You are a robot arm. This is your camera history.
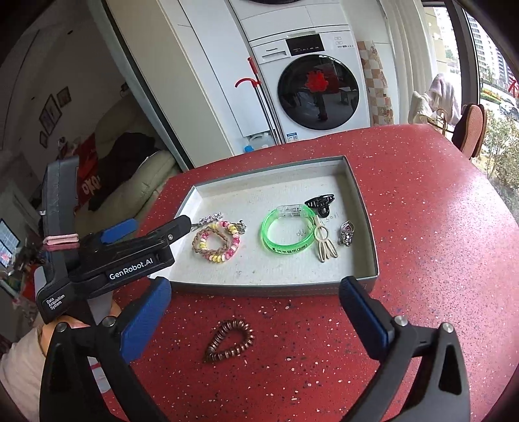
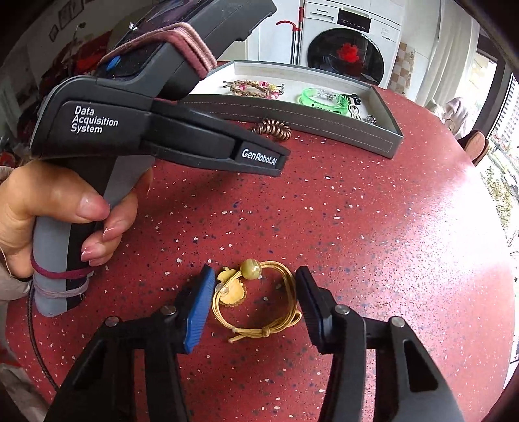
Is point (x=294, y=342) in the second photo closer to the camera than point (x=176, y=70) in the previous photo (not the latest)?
Yes.
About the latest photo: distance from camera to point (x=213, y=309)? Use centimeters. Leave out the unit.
11.1
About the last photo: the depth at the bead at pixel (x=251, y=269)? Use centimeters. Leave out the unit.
11.9
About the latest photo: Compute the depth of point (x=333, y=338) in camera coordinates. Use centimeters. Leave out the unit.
6.5
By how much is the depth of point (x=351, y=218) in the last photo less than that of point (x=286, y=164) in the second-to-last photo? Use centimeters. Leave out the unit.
16.9
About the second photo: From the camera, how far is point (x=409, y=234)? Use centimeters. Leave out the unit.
14.3
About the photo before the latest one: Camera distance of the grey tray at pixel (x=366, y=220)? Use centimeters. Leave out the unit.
19.9
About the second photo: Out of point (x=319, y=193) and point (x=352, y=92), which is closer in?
point (x=319, y=193)
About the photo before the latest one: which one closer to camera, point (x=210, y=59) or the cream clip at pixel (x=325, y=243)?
cream clip at pixel (x=325, y=243)
